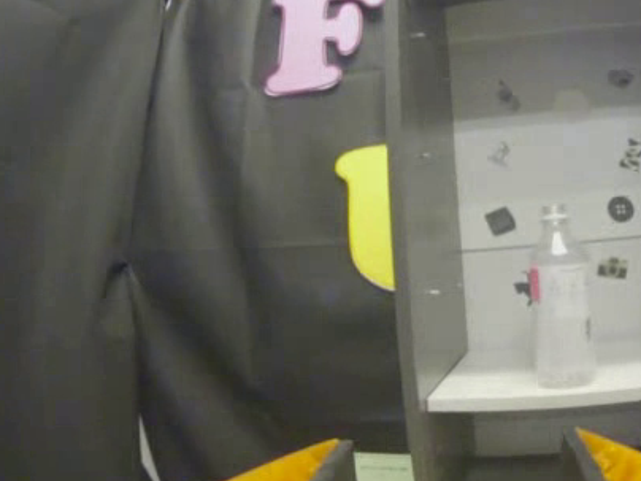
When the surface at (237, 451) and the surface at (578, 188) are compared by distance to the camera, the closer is the surface at (578, 188).
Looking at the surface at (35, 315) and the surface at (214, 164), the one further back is the surface at (214, 164).
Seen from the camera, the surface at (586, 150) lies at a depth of 67 cm.
